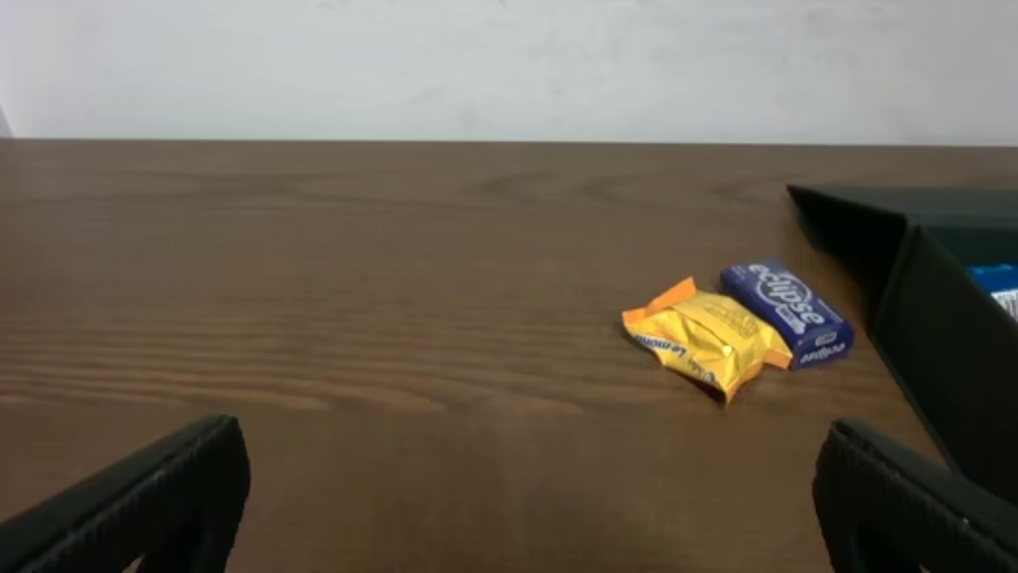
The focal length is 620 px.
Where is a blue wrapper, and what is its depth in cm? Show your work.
Pixel: (764, 287)
Endpoints: (748, 264), (832, 358)
Apparent size = √((832 − 748)² + (358 − 264)²) = 126 px
Real size ≈ 7.2 cm
Distance from the camera = focal length × real size ÷ apparent size = 620 × 7.2 ÷ 126 = 35.4 cm
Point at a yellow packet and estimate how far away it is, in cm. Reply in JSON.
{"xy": [701, 333], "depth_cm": 33.2}
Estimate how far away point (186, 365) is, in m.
0.34
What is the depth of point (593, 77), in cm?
58.4
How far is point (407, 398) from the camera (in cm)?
32.6
